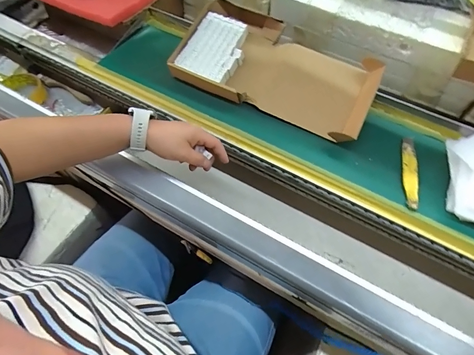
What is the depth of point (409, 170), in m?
0.475
